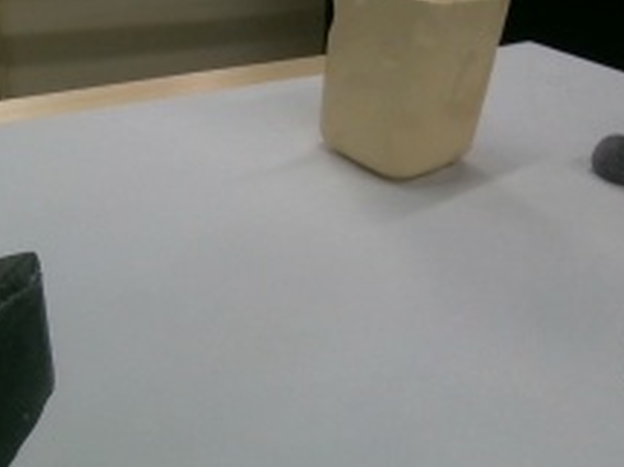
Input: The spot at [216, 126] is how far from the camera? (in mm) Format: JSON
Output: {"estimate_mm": 431}
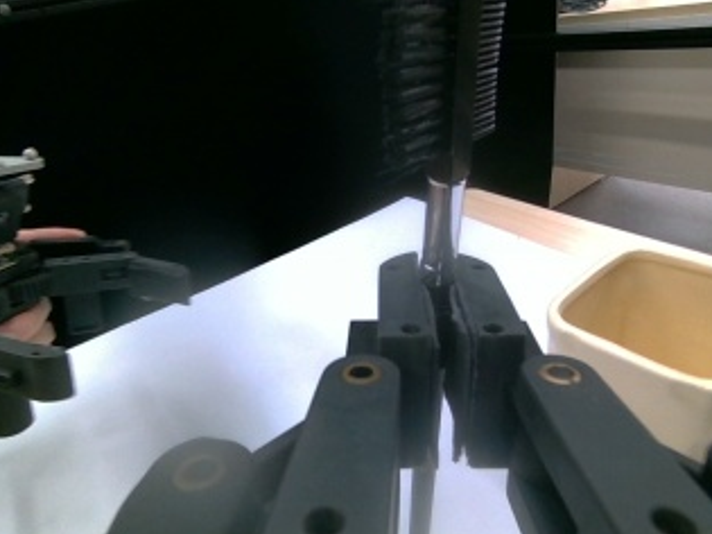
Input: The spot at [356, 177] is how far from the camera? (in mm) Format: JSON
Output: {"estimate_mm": 1089}
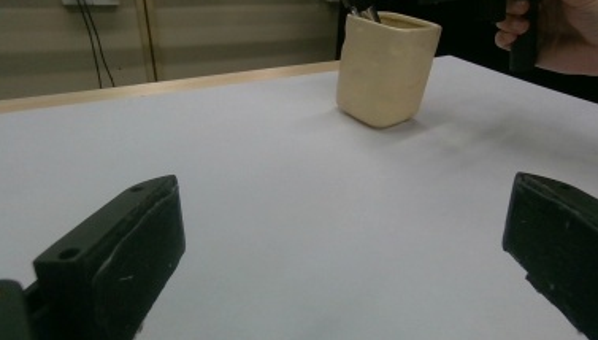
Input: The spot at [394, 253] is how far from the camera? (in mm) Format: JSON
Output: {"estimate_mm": 230}
